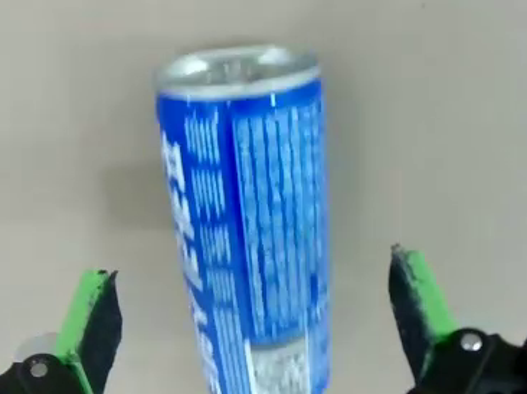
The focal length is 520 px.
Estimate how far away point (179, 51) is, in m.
0.18
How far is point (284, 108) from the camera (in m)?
0.14
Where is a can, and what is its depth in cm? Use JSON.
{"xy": [239, 108], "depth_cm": 14.0}
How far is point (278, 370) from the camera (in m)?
0.17
